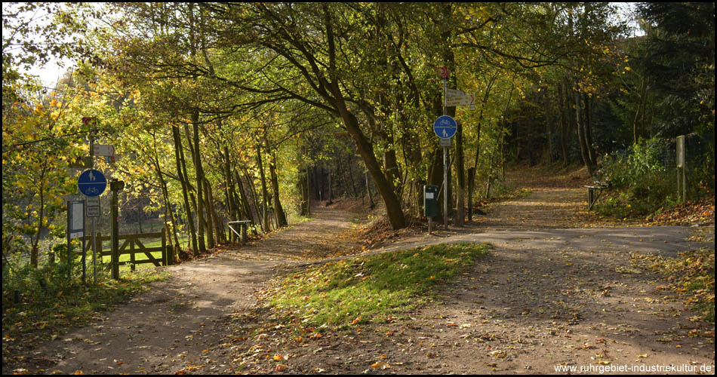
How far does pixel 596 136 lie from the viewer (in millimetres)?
39312

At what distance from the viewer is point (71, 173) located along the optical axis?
11938mm

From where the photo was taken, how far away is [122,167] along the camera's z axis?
26188 mm

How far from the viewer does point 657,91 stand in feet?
67.7

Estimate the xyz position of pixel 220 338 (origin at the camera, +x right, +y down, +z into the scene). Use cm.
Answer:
(-204, 221, 768)

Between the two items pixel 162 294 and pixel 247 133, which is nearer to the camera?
pixel 162 294

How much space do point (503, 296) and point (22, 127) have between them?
30.0 feet

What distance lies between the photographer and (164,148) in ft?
80.7

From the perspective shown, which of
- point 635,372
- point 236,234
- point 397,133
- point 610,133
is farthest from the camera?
point 610,133

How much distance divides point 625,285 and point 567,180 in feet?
105

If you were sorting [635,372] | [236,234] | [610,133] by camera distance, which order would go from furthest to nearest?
[610,133]
[236,234]
[635,372]

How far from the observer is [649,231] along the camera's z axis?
1112cm

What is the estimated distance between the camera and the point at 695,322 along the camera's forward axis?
5879 millimetres

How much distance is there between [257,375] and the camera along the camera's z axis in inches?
217

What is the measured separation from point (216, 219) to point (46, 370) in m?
18.8

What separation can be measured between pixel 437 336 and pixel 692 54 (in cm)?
1633

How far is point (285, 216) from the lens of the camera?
122ft

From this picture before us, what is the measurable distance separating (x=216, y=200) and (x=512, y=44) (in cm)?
2481

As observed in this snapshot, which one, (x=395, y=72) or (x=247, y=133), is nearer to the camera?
(x=395, y=72)

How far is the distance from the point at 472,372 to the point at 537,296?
2.88 meters

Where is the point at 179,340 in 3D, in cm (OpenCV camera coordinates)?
(-262, 222, 761)

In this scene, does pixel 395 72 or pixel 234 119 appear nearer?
pixel 395 72

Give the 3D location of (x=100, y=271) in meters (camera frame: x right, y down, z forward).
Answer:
(-5.86, 1.89, 11.81)
